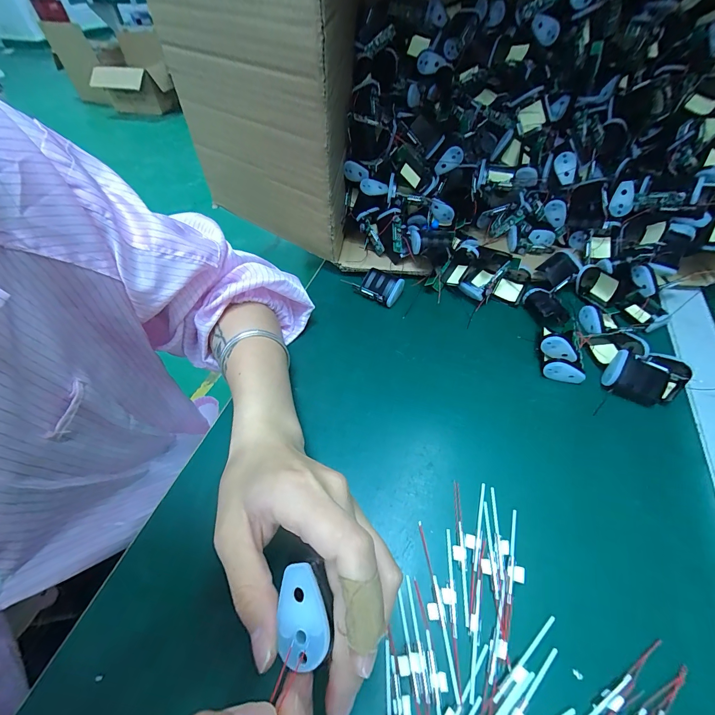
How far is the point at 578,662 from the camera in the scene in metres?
0.201

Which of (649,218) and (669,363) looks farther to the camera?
(649,218)

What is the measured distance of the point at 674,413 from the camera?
29.8 cm

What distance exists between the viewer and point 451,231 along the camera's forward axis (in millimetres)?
396

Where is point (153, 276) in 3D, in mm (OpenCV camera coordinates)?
(-152, -61, 253)

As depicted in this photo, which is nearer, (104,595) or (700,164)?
(104,595)

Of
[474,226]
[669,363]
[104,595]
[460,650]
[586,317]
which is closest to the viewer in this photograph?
[460,650]

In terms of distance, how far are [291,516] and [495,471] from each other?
186 mm

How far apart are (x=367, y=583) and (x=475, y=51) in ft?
1.856

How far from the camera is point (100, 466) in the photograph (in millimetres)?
271

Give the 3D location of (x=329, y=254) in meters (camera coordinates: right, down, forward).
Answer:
(-0.033, -0.122, 0.401)

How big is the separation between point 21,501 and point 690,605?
1.375 feet

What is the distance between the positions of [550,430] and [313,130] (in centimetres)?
33.9

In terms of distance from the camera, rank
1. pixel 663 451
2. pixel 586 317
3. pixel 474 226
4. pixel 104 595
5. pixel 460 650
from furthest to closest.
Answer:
pixel 474 226 > pixel 586 317 > pixel 663 451 > pixel 104 595 > pixel 460 650

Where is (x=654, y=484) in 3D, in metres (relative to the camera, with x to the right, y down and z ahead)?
(0.233, 0.100, 0.266)

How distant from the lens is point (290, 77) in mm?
288

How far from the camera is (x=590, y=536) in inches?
9.64

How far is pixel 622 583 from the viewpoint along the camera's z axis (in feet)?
0.741

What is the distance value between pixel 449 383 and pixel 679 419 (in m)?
0.196

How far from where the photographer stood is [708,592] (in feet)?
0.725

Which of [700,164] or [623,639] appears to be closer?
[623,639]

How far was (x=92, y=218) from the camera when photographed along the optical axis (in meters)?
0.220

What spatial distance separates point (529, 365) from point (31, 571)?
415 millimetres
